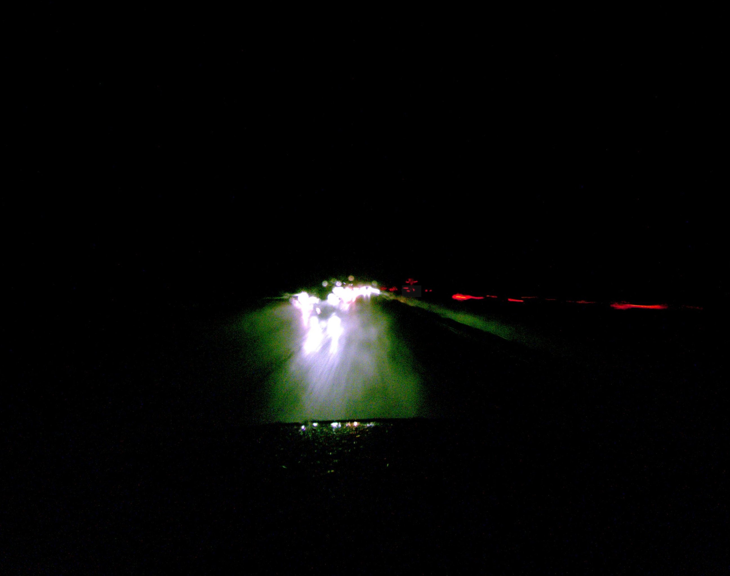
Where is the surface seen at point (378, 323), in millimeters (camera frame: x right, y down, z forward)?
(571, 1547, 12088)

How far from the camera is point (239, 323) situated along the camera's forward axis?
13.8 metres

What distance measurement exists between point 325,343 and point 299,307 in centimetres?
1714

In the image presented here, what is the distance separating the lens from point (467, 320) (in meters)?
8.20

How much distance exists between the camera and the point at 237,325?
12.8 meters

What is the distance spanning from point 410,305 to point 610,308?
12405mm

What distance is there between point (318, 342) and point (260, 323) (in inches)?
263

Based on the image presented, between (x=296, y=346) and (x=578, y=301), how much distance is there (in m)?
20.7

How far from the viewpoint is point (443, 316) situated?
10.5 m

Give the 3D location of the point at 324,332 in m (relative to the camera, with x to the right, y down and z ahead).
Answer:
(-1.60, 1.61, 9.88)

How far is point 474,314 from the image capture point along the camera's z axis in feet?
25.6

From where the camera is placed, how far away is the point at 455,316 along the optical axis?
9.16 meters

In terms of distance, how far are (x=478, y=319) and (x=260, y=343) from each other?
7013mm

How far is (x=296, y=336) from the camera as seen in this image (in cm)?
930

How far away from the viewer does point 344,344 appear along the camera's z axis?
7.69 metres

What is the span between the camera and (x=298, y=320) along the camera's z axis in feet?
47.0

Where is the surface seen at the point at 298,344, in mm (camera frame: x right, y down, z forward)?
(-2084, 1666, 7910)

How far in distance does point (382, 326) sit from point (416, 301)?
232 inches
